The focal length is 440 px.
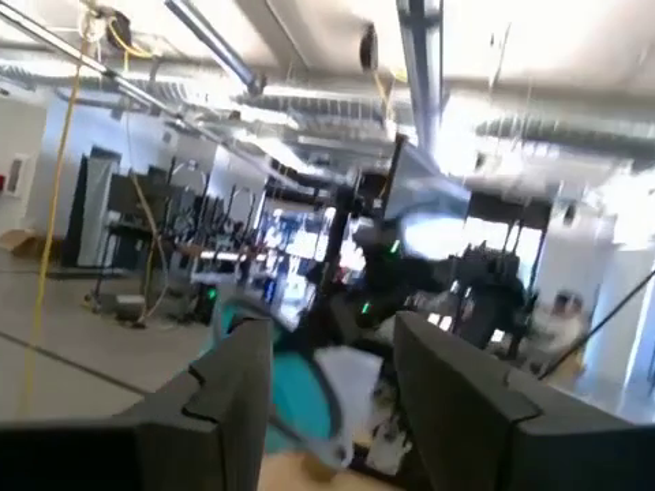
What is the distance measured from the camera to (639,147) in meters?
4.047

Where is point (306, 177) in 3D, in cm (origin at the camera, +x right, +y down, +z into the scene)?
(-28.5, -86.2, 567.0)

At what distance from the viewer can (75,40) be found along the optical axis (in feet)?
13.931

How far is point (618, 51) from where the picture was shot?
3.278 metres

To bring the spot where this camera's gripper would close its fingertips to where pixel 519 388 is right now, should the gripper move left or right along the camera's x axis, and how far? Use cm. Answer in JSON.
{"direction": "right", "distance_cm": 2.8}

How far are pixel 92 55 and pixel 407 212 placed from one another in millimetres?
4639

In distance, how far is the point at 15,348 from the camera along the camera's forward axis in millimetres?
2983

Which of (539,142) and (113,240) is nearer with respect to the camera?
(539,142)

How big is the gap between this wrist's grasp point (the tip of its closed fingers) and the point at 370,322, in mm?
482

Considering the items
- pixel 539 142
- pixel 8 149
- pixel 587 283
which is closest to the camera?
pixel 539 142

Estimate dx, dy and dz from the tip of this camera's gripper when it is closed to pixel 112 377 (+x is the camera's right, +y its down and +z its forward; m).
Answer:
(-1.516, 0.908, 2.862)

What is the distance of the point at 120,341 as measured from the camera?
3.772 meters

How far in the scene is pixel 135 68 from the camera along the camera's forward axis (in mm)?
4682

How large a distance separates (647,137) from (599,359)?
7.364ft

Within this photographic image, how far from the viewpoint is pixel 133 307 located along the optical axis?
462.2cm

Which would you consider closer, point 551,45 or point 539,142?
point 551,45

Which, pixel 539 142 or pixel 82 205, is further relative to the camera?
pixel 82 205

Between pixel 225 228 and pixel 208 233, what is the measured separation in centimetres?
23.3

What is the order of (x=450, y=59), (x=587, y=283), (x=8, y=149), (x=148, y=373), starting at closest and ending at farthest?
(x=148, y=373) → (x=450, y=59) → (x=587, y=283) → (x=8, y=149)

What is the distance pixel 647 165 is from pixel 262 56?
367.3 cm

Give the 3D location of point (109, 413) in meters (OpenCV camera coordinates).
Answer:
(-1.272, 0.985, 2.457)

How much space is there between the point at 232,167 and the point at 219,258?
1.193m

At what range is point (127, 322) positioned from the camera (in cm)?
440.3

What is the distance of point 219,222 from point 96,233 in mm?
1607

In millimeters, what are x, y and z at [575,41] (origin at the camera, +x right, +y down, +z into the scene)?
(1730, -1434, 3253)

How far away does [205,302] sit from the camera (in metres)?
5.307

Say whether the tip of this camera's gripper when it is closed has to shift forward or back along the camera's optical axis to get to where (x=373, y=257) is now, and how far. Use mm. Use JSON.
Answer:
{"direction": "forward", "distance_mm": 473}
